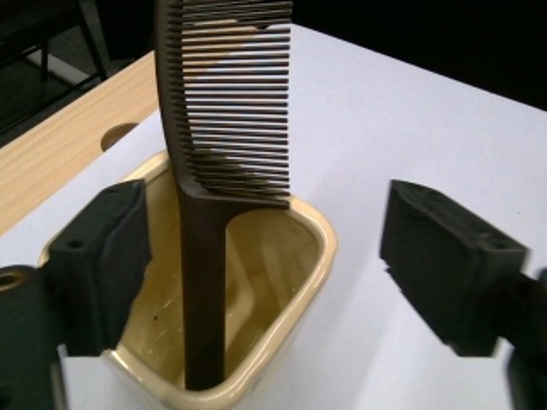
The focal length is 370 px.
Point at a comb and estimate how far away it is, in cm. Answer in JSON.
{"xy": [221, 38], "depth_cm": 11.2}
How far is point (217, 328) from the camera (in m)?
0.15
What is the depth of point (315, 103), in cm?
35.5
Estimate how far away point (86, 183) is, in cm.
28.0
